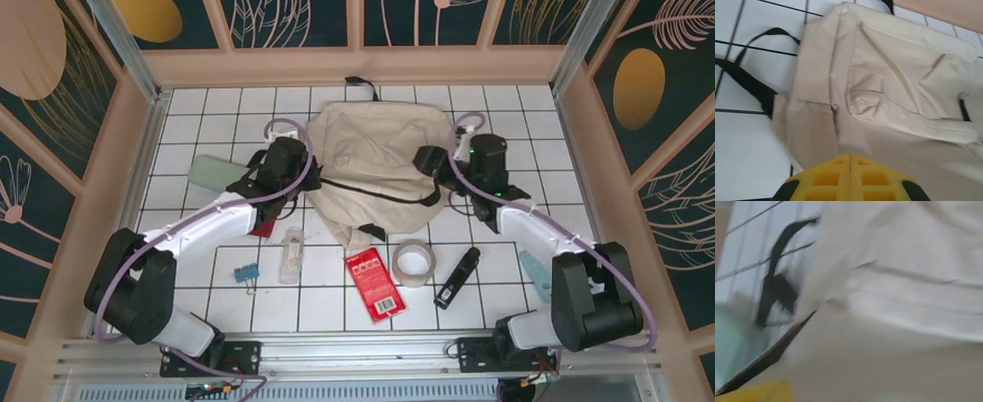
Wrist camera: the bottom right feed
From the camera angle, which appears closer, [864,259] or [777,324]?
[864,259]

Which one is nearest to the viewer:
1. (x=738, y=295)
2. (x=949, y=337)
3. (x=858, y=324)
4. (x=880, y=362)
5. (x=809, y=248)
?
(x=949, y=337)

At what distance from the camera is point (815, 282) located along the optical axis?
407mm

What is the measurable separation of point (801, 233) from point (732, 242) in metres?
0.28

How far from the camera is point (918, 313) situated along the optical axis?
266mm

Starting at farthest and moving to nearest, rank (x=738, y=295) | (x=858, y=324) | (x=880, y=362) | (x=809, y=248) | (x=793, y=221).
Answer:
1. (x=738, y=295)
2. (x=793, y=221)
3. (x=809, y=248)
4. (x=858, y=324)
5. (x=880, y=362)

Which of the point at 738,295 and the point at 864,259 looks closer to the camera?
the point at 864,259

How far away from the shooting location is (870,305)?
30.5cm

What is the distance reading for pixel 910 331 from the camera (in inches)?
10.80

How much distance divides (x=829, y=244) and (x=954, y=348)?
8.13 inches

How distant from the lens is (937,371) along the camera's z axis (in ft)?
0.80

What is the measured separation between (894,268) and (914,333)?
5.4 centimetres

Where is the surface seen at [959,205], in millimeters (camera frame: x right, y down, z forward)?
(81, -71, 256)

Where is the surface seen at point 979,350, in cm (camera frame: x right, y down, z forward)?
(8.3, 3.1, 22.8)

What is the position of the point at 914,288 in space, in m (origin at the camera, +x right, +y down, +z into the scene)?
(0.049, -0.010, 0.270)

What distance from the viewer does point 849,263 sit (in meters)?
0.36

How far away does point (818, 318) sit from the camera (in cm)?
36.0

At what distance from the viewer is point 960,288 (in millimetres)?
244

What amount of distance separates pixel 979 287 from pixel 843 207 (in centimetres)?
20.5

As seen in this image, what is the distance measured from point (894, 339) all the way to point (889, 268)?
2.21 inches

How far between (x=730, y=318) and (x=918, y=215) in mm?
331

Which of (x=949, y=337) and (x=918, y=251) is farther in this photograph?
(x=918, y=251)

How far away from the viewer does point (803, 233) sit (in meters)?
0.50
